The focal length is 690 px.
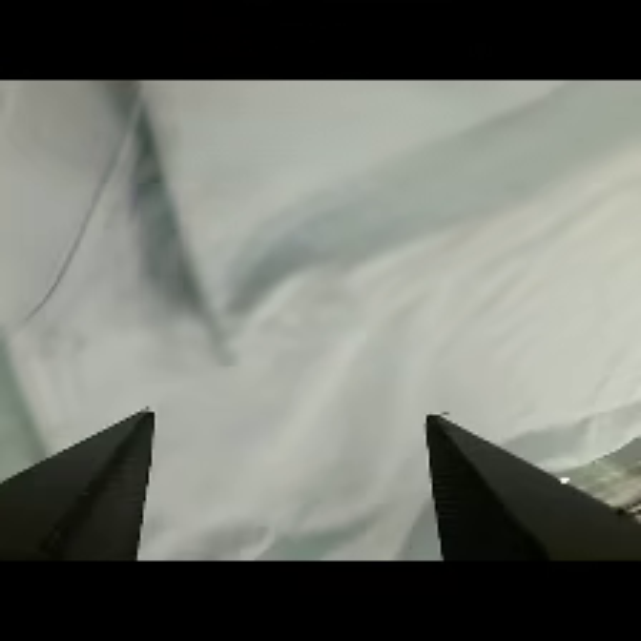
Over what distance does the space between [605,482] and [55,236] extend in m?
0.47

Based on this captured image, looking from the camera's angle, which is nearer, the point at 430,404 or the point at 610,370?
the point at 430,404

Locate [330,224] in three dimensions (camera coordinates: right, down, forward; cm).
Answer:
(1.0, -3.4, 21.5)

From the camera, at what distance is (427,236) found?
242 millimetres

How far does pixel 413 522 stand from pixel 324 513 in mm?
81

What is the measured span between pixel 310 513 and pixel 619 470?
11.96 inches

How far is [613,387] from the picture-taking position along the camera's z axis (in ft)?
1.35

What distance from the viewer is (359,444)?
307 millimetres

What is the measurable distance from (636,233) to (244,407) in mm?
199

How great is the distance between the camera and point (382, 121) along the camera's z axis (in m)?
0.20

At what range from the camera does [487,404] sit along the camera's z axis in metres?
0.34

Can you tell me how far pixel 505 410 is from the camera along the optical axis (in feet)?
1.18

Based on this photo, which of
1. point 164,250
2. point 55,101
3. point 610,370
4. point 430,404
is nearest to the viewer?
point 55,101

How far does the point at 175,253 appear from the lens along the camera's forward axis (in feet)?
0.63

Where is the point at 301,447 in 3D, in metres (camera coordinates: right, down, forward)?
(0.001, 0.048, 0.285)

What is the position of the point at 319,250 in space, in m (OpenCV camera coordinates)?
(0.006, -0.026, 0.219)

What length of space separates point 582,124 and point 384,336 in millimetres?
104

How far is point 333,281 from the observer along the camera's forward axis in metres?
0.23

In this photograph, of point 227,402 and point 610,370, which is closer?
point 227,402

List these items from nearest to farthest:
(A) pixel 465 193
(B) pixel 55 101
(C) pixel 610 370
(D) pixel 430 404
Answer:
1. (B) pixel 55 101
2. (A) pixel 465 193
3. (D) pixel 430 404
4. (C) pixel 610 370

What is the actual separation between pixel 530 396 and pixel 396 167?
0.20 meters

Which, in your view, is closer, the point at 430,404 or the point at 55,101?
the point at 55,101

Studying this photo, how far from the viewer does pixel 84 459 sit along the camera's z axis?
0.10 m
